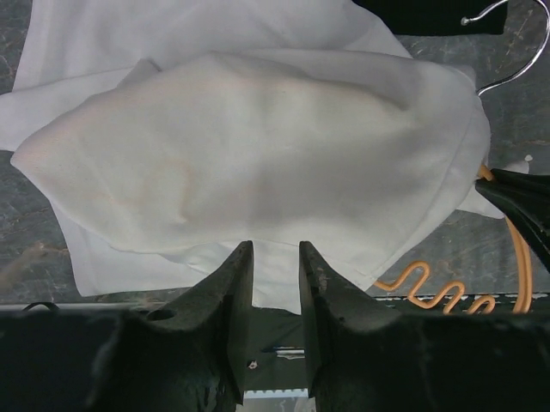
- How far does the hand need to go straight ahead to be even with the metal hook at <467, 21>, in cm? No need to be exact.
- 22 centimeters
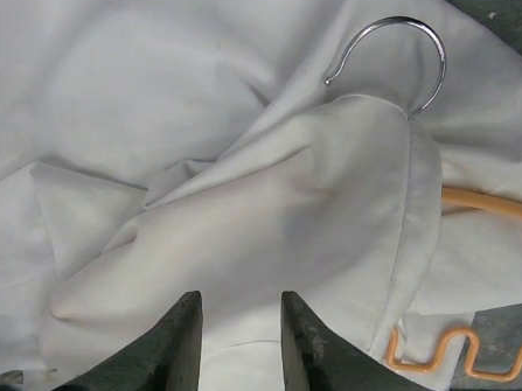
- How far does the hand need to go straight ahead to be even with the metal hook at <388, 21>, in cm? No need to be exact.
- 14 centimeters
